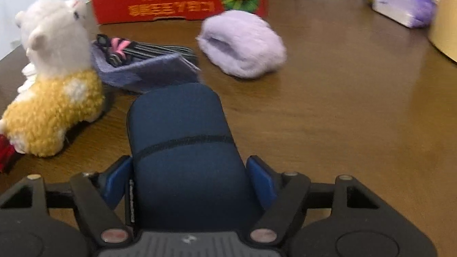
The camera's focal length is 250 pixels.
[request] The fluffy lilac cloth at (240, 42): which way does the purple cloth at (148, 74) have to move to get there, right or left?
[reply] right
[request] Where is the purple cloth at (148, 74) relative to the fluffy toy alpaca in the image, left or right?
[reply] right
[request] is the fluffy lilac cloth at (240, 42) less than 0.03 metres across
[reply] no
